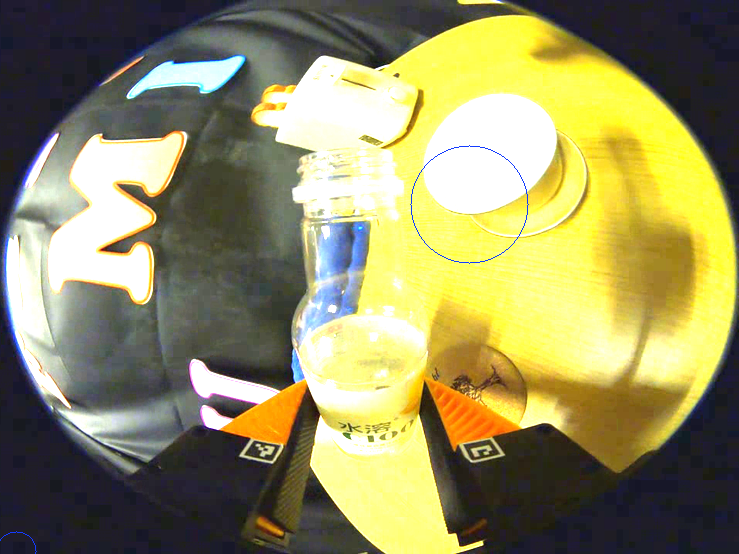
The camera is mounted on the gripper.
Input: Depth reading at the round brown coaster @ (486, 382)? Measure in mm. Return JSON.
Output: {"value_mm": 138}
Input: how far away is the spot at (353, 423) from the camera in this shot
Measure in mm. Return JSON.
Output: {"value_mm": 98}
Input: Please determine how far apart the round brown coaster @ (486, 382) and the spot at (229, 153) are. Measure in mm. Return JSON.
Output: {"value_mm": 530}
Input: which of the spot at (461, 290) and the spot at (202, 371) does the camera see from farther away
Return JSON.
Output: {"value": "spot at (202, 371)"}
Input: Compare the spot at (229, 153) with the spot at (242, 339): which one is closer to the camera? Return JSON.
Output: {"value": "spot at (229, 153)"}
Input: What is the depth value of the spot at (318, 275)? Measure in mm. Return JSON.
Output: {"value_mm": 89}
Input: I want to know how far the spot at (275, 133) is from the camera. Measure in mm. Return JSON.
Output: {"value_mm": 380}
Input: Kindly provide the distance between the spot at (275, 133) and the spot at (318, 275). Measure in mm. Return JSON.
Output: {"value_mm": 462}
